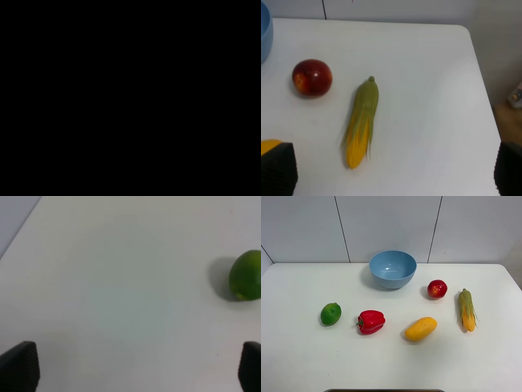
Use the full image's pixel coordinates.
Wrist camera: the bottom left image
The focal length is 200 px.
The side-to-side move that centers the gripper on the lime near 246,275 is 15.8cm to the right.
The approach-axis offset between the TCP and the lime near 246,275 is 18.5cm.
